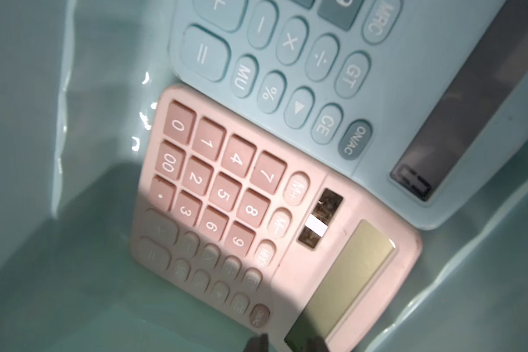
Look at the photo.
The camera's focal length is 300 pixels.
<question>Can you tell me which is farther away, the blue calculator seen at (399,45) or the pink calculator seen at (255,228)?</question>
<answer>the pink calculator</answer>
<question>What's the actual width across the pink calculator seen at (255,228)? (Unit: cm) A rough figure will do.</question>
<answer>14 centimetres</answer>
